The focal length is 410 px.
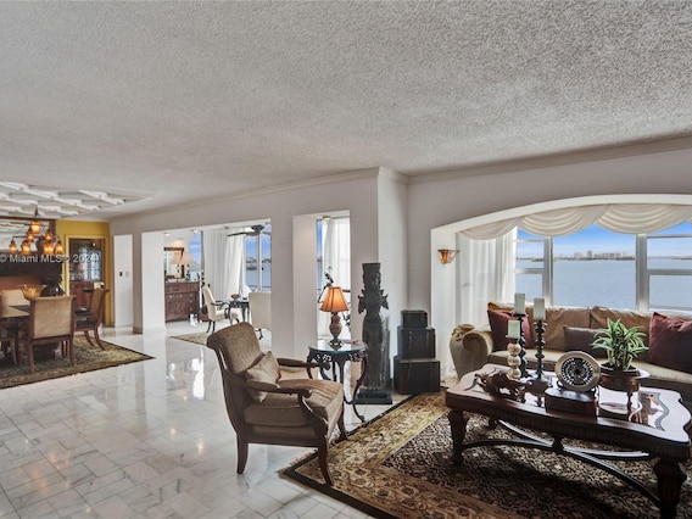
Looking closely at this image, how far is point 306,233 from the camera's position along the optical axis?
5296 mm

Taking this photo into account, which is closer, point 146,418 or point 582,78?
point 582,78

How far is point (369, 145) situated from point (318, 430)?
2.34m

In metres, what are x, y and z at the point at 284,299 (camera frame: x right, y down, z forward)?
(-0.82, 0.52, 5.34)

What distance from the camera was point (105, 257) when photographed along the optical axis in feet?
29.7

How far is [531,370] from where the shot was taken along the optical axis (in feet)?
11.8

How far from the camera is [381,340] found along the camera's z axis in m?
4.28

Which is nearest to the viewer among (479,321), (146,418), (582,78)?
(582,78)

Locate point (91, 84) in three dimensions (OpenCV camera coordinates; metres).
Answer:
(-1.41, -0.97, 2.21)

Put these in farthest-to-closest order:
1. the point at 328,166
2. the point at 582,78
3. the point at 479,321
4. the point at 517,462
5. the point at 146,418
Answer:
the point at 479,321 > the point at 328,166 > the point at 146,418 > the point at 517,462 > the point at 582,78

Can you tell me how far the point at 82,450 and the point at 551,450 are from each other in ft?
11.0

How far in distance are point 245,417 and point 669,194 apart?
151 inches

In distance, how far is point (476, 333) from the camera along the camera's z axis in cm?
437

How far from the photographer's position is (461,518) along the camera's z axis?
88.6 inches

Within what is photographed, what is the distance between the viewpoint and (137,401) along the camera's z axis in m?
4.05

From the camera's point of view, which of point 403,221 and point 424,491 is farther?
point 403,221

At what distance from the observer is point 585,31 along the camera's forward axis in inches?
71.5

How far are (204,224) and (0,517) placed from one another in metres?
4.71

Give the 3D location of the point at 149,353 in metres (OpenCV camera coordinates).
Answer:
(-3.03, 1.45, 6.15)

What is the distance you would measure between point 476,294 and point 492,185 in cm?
158

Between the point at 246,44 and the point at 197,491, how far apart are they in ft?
8.29

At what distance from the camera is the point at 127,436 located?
3213 mm

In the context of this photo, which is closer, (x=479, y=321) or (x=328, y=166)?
(x=328, y=166)
